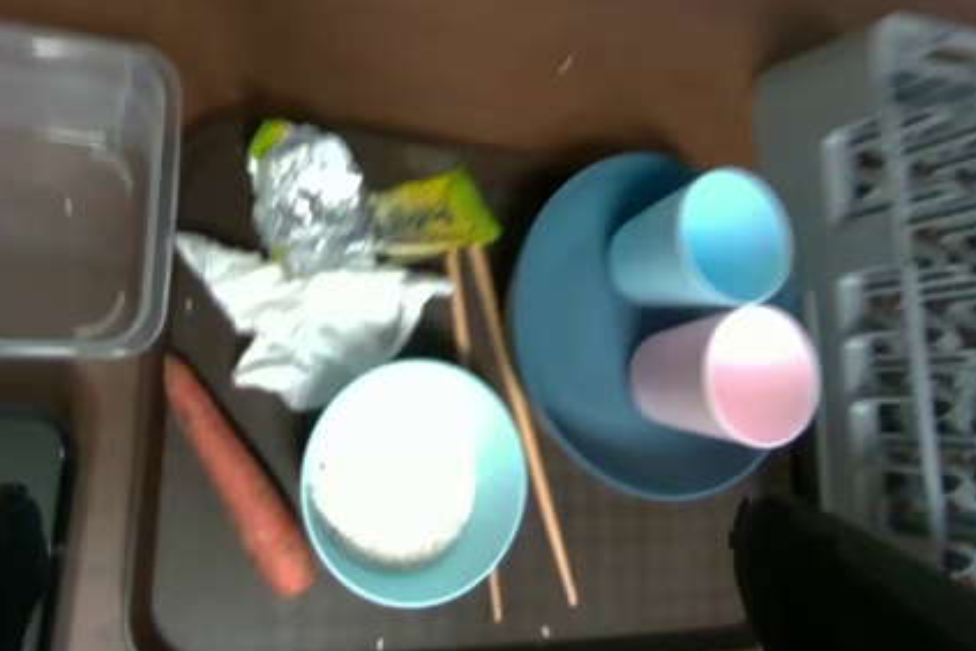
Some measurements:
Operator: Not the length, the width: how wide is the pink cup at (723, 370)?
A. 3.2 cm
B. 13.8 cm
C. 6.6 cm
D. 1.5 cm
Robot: C. 6.6 cm
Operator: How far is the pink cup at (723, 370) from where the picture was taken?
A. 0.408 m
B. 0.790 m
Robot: A. 0.408 m
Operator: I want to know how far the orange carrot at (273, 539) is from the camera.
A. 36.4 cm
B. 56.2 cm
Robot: A. 36.4 cm
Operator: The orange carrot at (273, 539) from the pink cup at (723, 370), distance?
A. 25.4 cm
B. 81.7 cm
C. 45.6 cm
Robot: A. 25.4 cm
